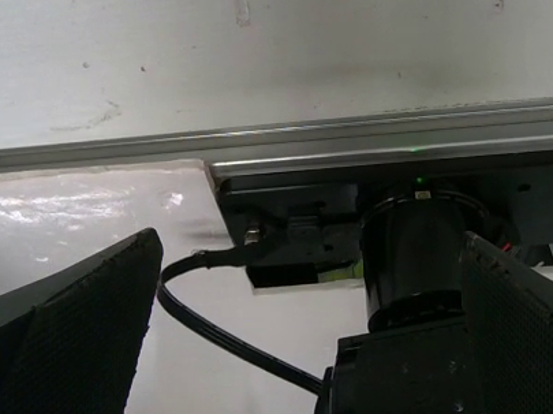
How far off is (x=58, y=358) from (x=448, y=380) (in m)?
0.125

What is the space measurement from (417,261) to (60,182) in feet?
0.562

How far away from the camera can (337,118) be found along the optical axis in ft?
0.761

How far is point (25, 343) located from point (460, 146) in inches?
8.09

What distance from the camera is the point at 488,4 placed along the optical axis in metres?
0.183

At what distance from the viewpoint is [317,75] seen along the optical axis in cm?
21.3

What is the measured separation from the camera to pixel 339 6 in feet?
0.613

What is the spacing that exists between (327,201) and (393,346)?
96 millimetres

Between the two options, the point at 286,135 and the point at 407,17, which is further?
the point at 286,135

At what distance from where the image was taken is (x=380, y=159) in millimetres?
248

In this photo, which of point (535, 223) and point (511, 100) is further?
point (535, 223)

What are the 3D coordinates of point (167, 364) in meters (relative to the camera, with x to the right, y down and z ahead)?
(-0.090, 0.131, 0.464)

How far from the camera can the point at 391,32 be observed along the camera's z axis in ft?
0.638

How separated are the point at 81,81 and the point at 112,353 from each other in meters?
0.136

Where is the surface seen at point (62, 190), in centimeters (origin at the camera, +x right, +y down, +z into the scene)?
(-10.4, -0.8, 27.1)

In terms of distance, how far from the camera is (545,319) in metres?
0.086

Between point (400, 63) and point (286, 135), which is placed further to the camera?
point (286, 135)

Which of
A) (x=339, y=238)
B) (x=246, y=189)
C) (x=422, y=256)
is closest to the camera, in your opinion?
(x=422, y=256)

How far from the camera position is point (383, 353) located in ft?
0.632

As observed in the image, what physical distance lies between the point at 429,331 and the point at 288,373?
71 mm

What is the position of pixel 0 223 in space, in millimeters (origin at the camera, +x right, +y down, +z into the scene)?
(-144, 8, 296)

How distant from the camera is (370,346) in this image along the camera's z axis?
0.652ft

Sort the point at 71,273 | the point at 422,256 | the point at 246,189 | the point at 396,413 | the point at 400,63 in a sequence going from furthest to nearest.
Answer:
1. the point at 246,189
2. the point at 422,256
3. the point at 400,63
4. the point at 396,413
5. the point at 71,273
